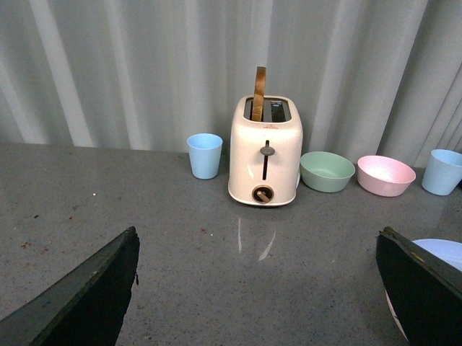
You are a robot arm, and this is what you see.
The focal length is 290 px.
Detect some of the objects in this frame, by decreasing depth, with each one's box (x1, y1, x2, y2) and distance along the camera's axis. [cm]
- green bowl: [300, 151, 355, 192]; 69.4 cm
- pink bowl: [357, 156, 416, 197]; 68.0 cm
- gray curtain: [0, 0, 462, 167]; 62.7 cm
- blue cup: [422, 149, 462, 195]; 60.8 cm
- blue cup: [187, 133, 222, 179]; 60.3 cm
- cream toaster: [228, 94, 302, 207]; 47.4 cm

